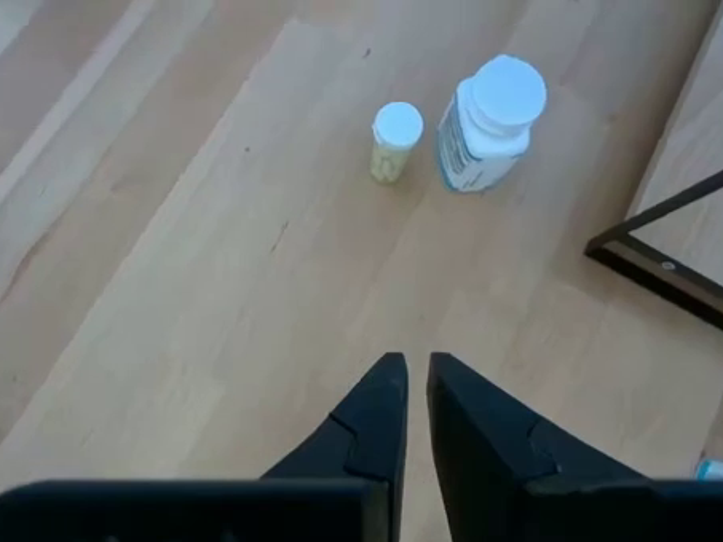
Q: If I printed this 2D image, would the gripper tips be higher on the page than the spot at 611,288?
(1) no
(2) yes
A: (1) no
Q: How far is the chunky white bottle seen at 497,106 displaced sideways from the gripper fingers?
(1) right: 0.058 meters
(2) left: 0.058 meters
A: (1) right: 0.058 meters
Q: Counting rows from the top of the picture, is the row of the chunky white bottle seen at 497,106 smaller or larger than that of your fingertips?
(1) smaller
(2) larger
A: (1) smaller
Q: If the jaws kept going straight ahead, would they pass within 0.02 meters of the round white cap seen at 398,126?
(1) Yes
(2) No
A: (2) No
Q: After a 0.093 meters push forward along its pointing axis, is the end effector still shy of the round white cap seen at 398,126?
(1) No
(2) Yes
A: (2) Yes
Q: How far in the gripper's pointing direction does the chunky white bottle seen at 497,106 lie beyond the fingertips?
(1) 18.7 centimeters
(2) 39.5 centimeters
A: (1) 18.7 centimeters
